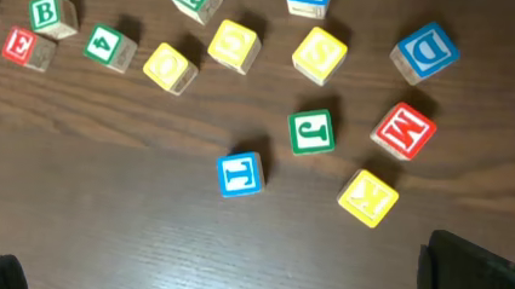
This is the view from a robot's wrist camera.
(1) In the wrist camera's frame, what's the left/right, up/down and forward/back translation from the green-R wooden cube at x=112, y=48 to the blue-lettered cube at x=424, y=53?
Solution: Right by 0.232 meters / down by 0.016 meters / back by 0.061 meters.
(2) In the camera image, which side of the hand is the yellow block at x=321, y=51 on: right or left?
Solution: Right.
